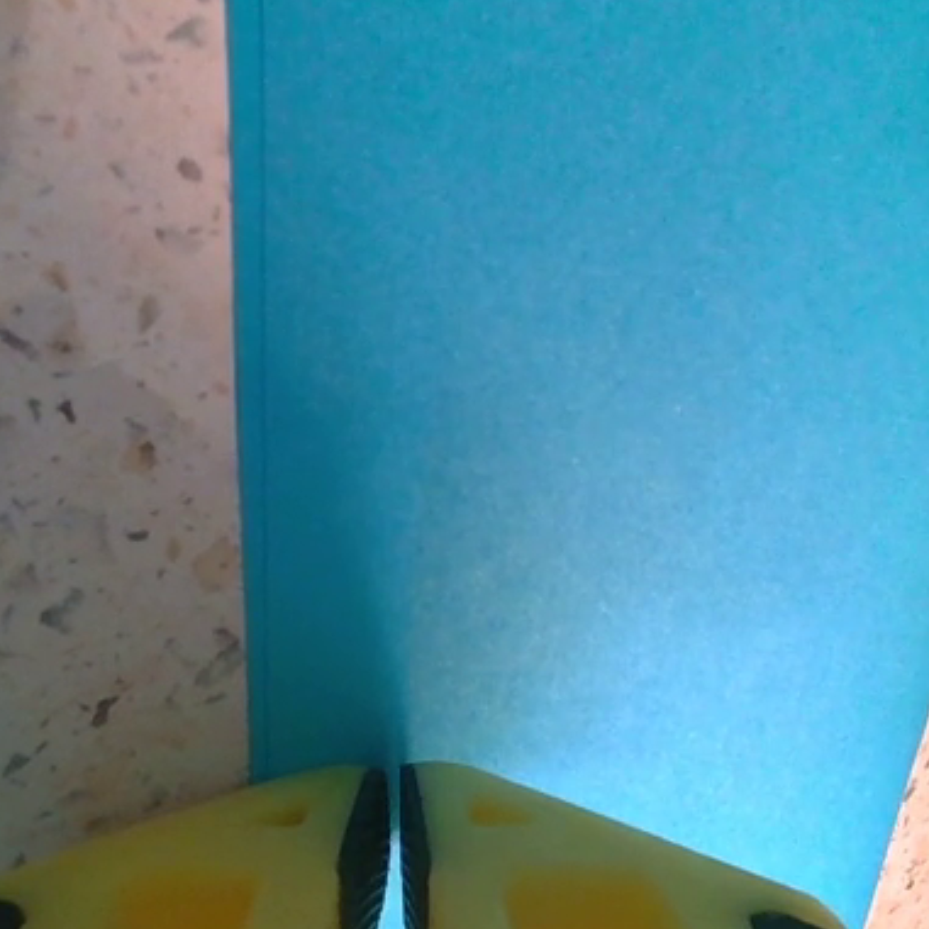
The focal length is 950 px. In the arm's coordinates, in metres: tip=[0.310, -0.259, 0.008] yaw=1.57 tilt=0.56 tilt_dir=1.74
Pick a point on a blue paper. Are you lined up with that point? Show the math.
Blue paper: pixel (615, 310)
Spot straight below the gripper: (383, 803)
Offset right in the picture ≈ 0.024 m
Offset up in the picture ≈ 0.046 m
Picture right, in the arm's axes = (cos(yaw), sin(yaw)) = (cos(1.57), sin(1.57)) = (0.001, 1.000)
Picture up, in the arm's axes = (-sin(yaw), cos(yaw)) = (-1.000, 0.001)
Move = offset right × picture right + offset up × picture up = 0.024 × (0.001, 1.000) + 0.046 × (-1.000, 0.001) = (-0.046, 0.024) m
Goal = tip + move = (0.310, -0.259) + (-0.046, 0.024) = (0.264, -0.235) m
Distance to move = √((-0.046)² + 0.024²) = 0.052 m
Lined up (within 0.02 m)? 0.052 ≥ 0.02, so no
